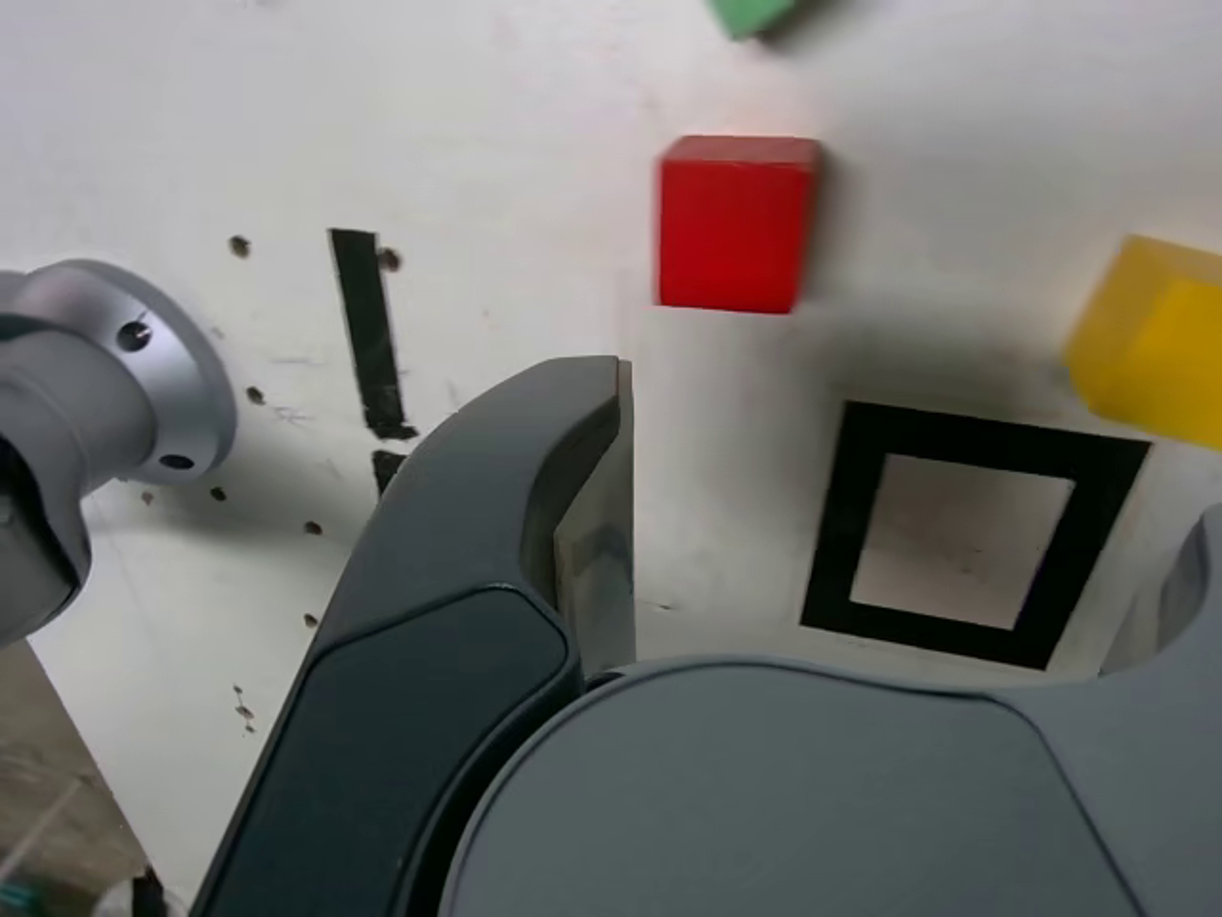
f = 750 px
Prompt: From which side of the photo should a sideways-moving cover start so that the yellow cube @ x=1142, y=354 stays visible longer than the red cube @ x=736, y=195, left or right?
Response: left

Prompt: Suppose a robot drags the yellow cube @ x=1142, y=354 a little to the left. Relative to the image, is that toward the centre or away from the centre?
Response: toward the centre

